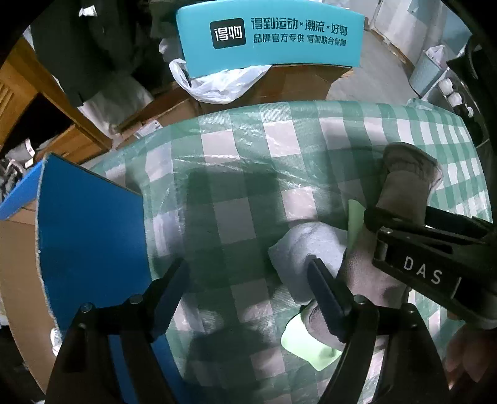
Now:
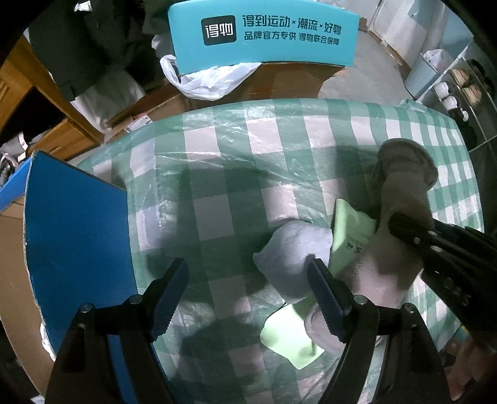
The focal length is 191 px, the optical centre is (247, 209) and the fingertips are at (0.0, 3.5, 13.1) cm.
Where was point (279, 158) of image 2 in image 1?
[297, 160]
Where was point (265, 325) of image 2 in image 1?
[286, 328]
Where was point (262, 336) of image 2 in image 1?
[282, 339]
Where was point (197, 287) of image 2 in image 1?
[218, 292]
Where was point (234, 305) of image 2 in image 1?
[256, 308]
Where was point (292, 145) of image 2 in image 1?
[309, 148]
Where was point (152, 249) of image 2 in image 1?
[171, 254]
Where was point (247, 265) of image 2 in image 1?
[267, 267]
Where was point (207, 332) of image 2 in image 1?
[228, 337]
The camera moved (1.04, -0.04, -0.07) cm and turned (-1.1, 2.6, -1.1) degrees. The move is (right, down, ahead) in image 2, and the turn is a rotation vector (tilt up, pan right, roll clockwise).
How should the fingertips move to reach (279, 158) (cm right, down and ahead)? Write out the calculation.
Match in image 1: (297, 160)
Lens distortion: too large to triangulate
Depth by eye ≈ 17.4 cm
Right of the camera ≈ 3.0 cm
Down from the camera ≈ -4.9 cm
Offset = (right, down, depth) - fingertips = (3.0, -4.9, 17.4) - (0.0, 3.5, 13.1) = (3.0, -8.4, 4.3) cm
Between the fingers? no
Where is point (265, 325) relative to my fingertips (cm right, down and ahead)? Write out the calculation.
Match in image 1: (286, 328)
Lens distortion: too large to triangulate
Depth by eye ≈ 14.8 cm
Right of the camera ≈ 1.7 cm
Down from the camera ≈ 10.4 cm
Offset = (right, down, depth) - fingertips = (1.7, 10.4, 14.8) - (0.0, 3.5, 13.1) = (1.7, 6.9, 1.7) cm
Between the fingers? no
